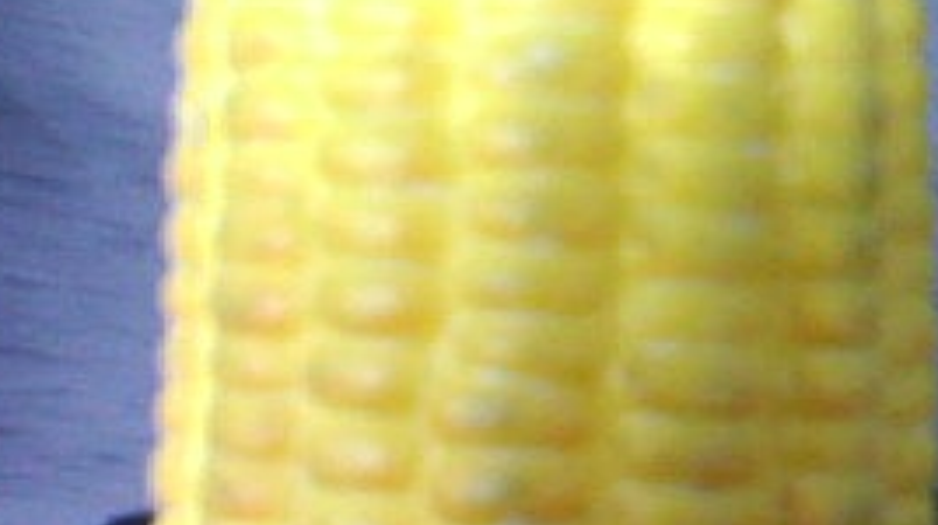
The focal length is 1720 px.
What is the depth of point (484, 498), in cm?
8.1
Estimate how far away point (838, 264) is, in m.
0.09
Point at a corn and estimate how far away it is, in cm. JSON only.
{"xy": [551, 397], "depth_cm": 8.2}
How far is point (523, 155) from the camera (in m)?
0.08
